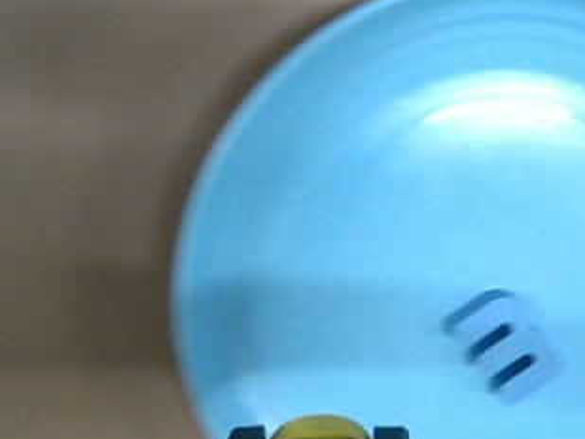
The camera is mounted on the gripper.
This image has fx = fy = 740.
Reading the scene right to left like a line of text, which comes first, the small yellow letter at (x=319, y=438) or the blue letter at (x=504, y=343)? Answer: The blue letter
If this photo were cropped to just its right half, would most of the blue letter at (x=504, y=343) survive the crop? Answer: Yes
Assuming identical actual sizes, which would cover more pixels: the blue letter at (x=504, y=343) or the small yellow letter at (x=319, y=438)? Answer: The small yellow letter
